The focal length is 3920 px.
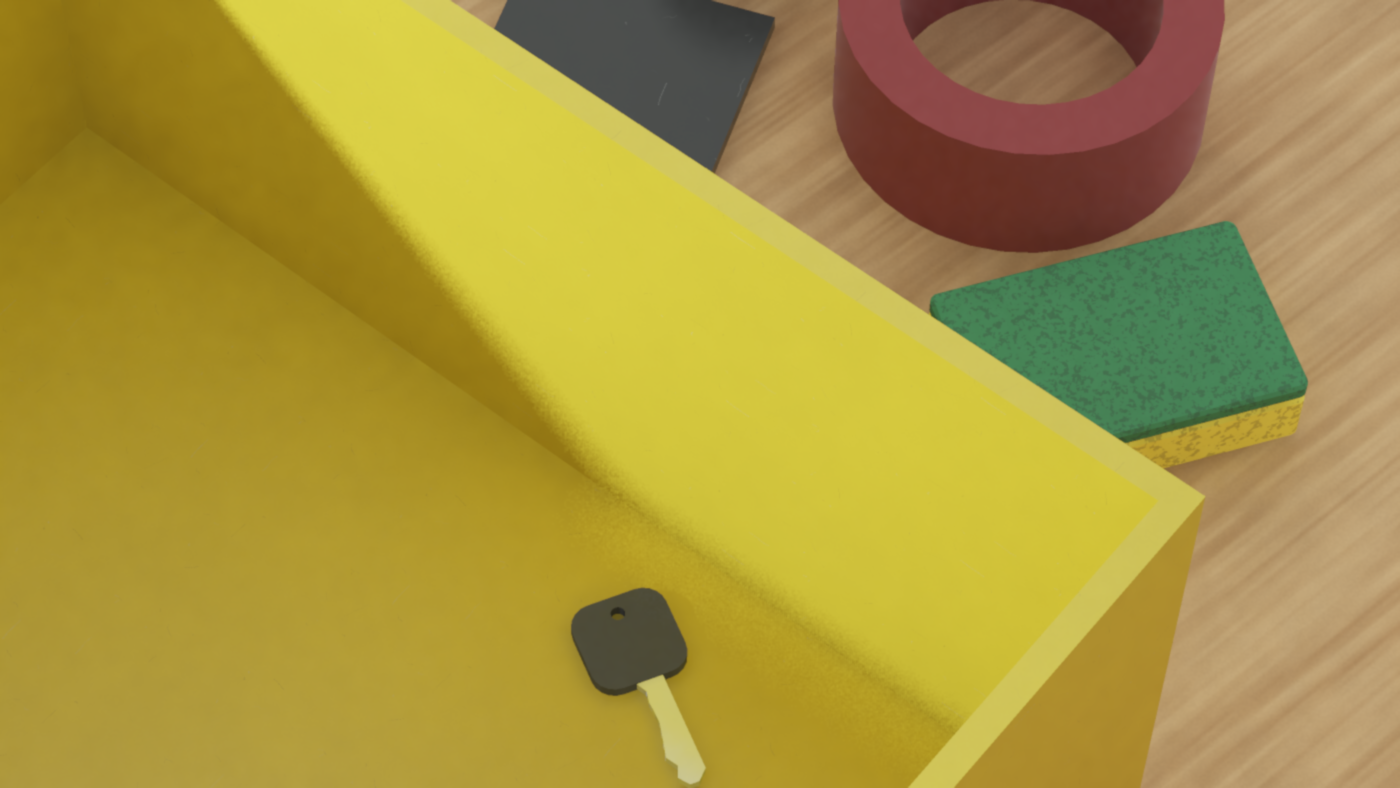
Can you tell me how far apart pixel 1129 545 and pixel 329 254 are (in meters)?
0.305

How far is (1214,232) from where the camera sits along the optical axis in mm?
1111

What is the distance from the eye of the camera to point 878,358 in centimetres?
93.5

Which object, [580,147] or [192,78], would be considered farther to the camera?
[192,78]

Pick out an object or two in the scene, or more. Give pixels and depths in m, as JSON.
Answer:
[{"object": "key", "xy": [640, 664], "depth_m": 1.056}]

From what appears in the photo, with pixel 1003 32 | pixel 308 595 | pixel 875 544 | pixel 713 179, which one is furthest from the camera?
pixel 1003 32

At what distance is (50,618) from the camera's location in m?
1.066

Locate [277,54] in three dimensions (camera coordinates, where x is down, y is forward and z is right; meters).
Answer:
(-0.090, 1.038, -0.112)

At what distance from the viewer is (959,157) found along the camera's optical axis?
1107 millimetres

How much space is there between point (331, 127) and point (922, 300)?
0.187 meters

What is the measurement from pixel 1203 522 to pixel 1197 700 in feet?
0.185

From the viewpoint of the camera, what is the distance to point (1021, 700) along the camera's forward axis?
2.840 feet

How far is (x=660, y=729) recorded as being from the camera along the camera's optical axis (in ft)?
3.437

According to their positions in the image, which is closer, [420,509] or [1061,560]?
[1061,560]

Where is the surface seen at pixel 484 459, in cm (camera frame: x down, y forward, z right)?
(1.8, 109.5, -6.0)

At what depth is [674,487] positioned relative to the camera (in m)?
1.059

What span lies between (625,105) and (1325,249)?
0.209 meters

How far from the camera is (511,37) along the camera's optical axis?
1.173 metres
